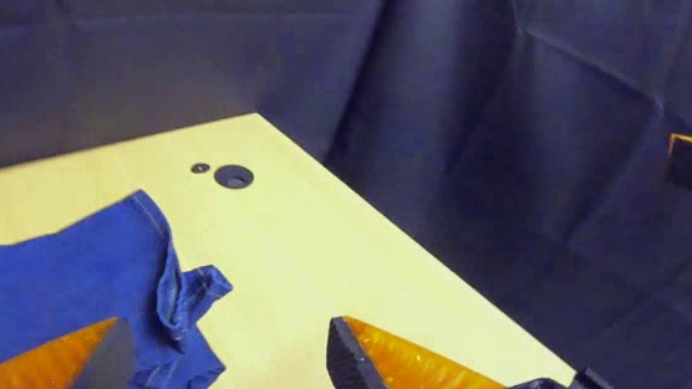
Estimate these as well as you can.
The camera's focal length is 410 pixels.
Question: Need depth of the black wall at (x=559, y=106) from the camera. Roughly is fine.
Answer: 66 centimeters

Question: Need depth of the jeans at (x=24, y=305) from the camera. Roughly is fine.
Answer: 27 centimeters

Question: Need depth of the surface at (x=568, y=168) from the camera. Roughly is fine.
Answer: 69 centimeters

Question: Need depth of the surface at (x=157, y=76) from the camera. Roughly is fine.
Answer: 42 centimeters

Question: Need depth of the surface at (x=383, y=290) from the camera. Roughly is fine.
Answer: 49 centimeters

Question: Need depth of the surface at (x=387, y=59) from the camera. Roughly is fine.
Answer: 75 centimeters

